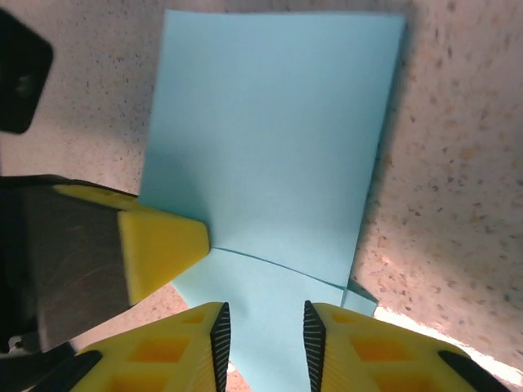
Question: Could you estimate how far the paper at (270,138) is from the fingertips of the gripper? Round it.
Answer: 0.07 meters.

